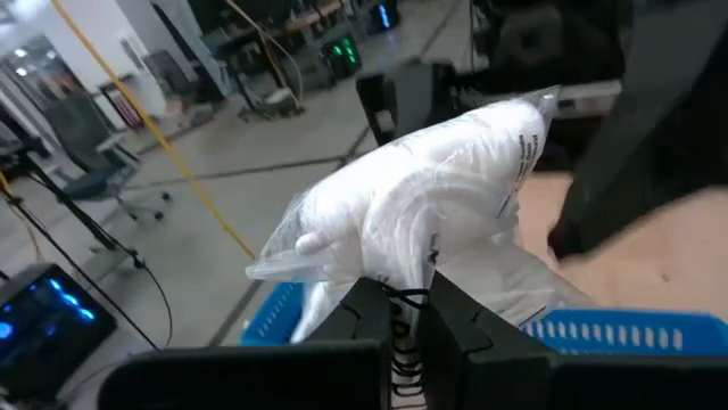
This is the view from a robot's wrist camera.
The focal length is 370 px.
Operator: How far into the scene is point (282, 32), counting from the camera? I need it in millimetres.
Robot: ~4218mm.
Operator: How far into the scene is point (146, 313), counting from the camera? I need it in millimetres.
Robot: ~2024mm.
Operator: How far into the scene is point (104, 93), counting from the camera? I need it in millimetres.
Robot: ~4940mm.
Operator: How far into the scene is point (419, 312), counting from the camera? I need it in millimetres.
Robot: ~88mm.
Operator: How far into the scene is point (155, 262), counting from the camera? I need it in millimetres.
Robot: ~2480mm.
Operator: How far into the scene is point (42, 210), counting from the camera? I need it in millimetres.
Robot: ~3254mm.
